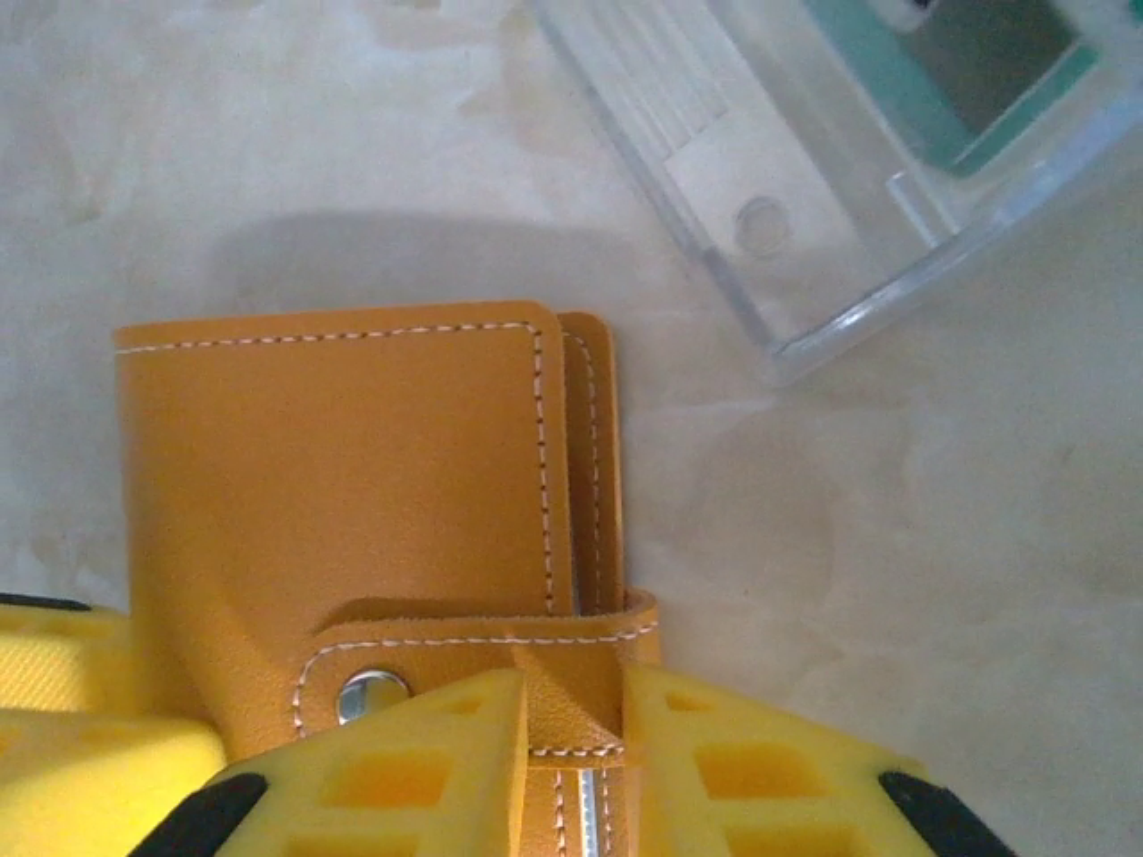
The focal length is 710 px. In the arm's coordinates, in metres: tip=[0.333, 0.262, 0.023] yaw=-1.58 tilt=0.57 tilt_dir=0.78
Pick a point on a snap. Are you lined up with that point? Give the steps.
Snap: at (374, 693)
Going straight down, the gripper lands at: (576, 701)
Error right in the picture ≈ -0.023 m
Error up in the picture ≈ 0.003 m
Picture right, in the arm's axes = (cos(yaw), sin(yaw)) = (cos(-1.58), sin(-1.58)) = (-0.009, -1.000)
Picture up, in the arm's axes = (-sin(yaw), cos(yaw)) = (1.000, -0.009)
Move = error right * picture right + error up * picture up = -0.023 * (-0.009, -1.000) + 0.003 * (1.000, -0.009) = (0.003, 0.023) m
New position = tip + move = (0.333, 0.262) + (0.003, 0.023) = (0.336, 0.285) m
Length of the move = sqrt(0.003^2 + 0.023^2) = 0.023 m
Lined up (within 0.02 m)? 0.023 >= 0.02, so no
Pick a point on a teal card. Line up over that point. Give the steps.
Teal card: at (956, 63)
Going straight down, the gripper lands at: (576, 701)
Error right in the picture ≈ 0.041 m
Error up in the picture ≈ 0.066 m
Picture right, in the arm's axes = (cos(yaw), sin(yaw)) = (cos(-1.58), sin(-1.58)) = (-0.009, -1.000)
Picture up, in the arm's axes = (-sin(yaw), cos(yaw)) = (1.000, -0.009)
Move = error right * picture right + error up * picture up = 0.041 * (-0.009, -1.000) + 0.066 * (1.000, -0.009) = (0.066, -0.042) m
New position = tip + move = (0.333, 0.262) + (0.066, -0.042) = (0.399, 0.220) m
Length of the move = sqrt(0.066^2 + (-0.042)^2) = 0.078 m
Lined up to begin with (within 0.02 m)? 0.078 >= 0.02, so no
